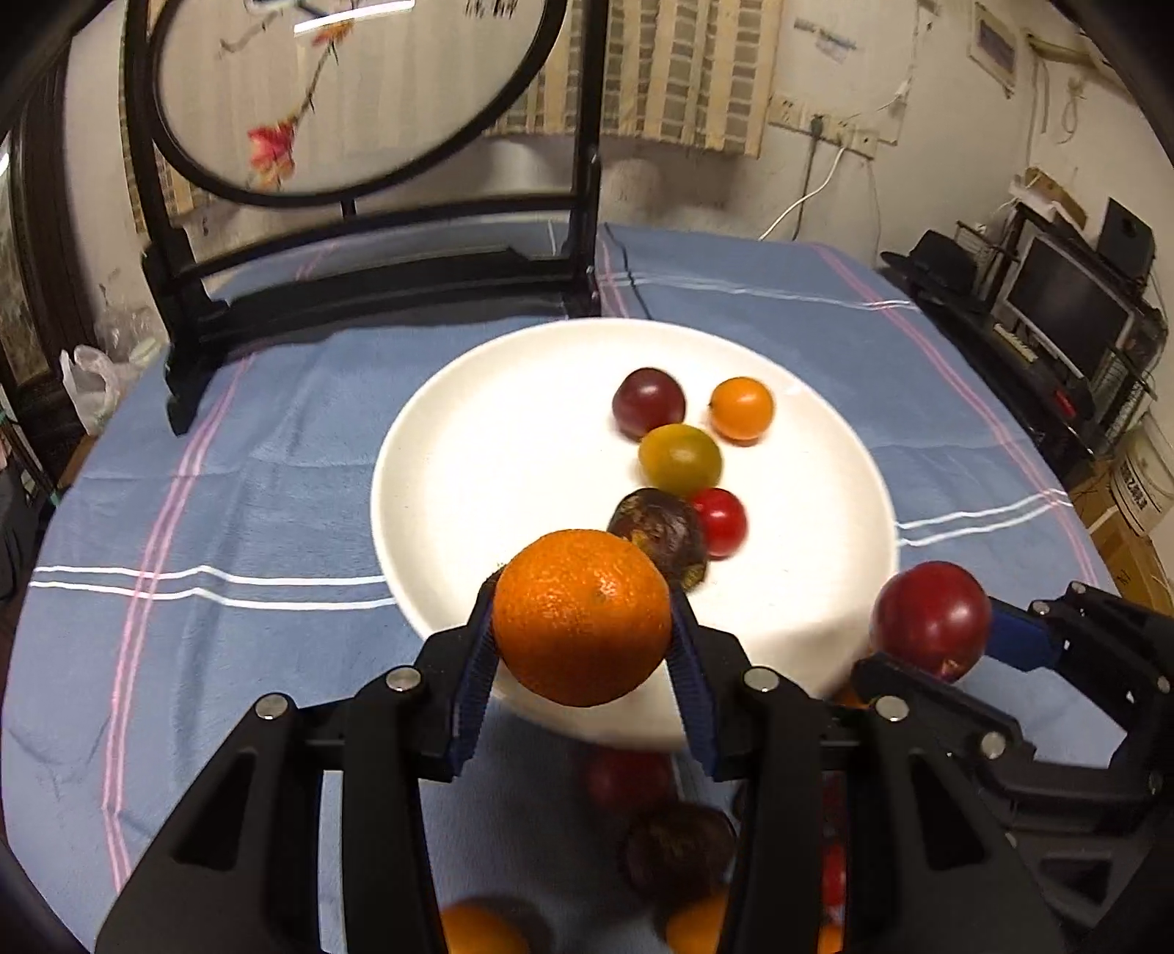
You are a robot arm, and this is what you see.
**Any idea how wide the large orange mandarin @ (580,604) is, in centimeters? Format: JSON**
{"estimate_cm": 4.0}

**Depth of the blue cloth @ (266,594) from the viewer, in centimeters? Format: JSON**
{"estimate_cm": 17.6}

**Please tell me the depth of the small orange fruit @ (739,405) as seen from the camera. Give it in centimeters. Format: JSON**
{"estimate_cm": 23.5}

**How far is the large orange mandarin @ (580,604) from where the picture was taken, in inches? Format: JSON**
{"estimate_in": 3.6}

